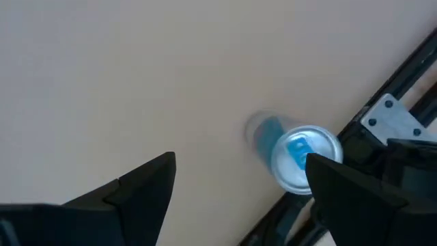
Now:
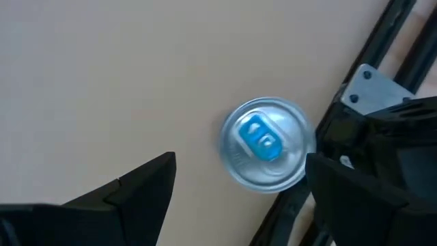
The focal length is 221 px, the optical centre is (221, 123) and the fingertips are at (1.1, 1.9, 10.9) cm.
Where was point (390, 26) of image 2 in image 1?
[420, 64]
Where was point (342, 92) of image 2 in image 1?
[363, 114]
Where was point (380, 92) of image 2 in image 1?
[396, 121]
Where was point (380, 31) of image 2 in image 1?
[410, 66]
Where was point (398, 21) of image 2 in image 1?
[429, 60]
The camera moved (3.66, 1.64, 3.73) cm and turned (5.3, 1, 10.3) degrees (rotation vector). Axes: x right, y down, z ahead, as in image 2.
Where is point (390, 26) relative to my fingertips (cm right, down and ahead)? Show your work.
Match in image 1: (420, 64)
Lens distortion: small
Corrected for the turn = (420, 64) rotated by (-5.3, -1, -10.3) degrees = (397, 53)
Parallax in y = 53 - 26 = 27 px
Pixels from centre = 53 - 123 = -70 px
Depth = (focal length · move down - pixels from centre · move ahead) / parallax = (221 · 1.64 - (-70) · 3.73) / 27 = (362.44 - (-261.1)) / 27 = 623.54 / 27 = 23.1 cm
Right of the camera ≈ 17.9 cm
Down from the camera ≈ -10.3 cm
Offset = (right, down, depth) - fingertips = (17.9, -10.3, 23.1) - (1.1, 1.9, 10.9) = (16.8, -12.2, 12.2) cm
Would closing now pinch that exact spot? no
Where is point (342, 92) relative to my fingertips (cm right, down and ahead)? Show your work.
Match in image 1: (363, 114)
Lens distortion: small
Corrected for the turn = (363, 114) rotated by (-5.3, -1, -10.3) degrees = (355, 110)
Parallax in y = 110 - 92 = 18 px
Pixels from centre = 110 - 123 = -13 px
Depth = (focal length · move down - pixels from centre · move ahead) / parallax = (221 · 1.64 - (-13) · 3.73) / 18 = (362.44 - (-48.49)) / 18 = 410.93 / 18 = 22.8 cm
Right of the camera ≈ 12.6 cm
Down from the camera ≈ -3.3 cm
Offset = (right, down, depth) - fingertips = (12.6, -3.3, 22.8) - (1.1, 1.9, 10.9) = (11.5, -5.2, 11.9) cm
Would closing now pinch that exact spot? no
